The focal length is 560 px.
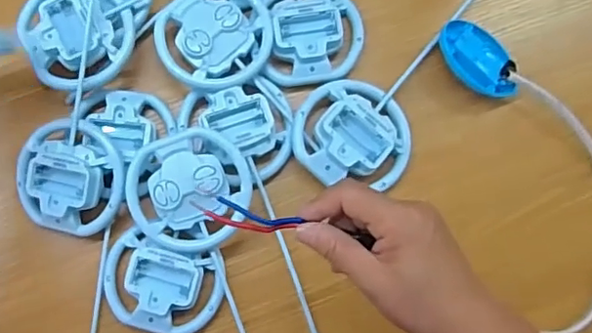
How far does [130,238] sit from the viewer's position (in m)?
0.47

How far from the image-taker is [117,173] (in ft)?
1.50

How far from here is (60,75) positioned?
0.47 m

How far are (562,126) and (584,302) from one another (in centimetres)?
15.0

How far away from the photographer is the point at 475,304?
33.4 centimetres

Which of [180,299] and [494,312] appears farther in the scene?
[180,299]

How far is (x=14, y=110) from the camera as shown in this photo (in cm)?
49.8

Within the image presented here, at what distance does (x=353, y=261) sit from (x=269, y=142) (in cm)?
18.2

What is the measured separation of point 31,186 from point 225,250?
17.9 centimetres

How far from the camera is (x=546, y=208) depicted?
0.52 meters

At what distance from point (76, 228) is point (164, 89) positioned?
0.529 feet

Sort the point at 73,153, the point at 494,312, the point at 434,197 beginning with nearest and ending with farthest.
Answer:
the point at 494,312, the point at 73,153, the point at 434,197

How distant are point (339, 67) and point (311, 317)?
222mm

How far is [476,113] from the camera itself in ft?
1.73

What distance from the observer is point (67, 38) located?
462 mm

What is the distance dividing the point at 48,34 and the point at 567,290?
1.558 ft

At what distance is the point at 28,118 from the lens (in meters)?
0.50

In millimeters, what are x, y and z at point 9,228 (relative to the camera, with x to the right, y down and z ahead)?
(-273, 59, 489)

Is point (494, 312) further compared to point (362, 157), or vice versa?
point (362, 157)

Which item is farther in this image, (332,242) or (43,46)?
(43,46)

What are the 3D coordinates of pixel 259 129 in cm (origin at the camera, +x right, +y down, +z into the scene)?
(-3.5, -3.2, 49.0)

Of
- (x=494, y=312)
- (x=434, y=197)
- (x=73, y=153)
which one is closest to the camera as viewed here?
(x=494, y=312)

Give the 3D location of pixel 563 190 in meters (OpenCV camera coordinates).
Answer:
(0.218, 0.022, 0.524)
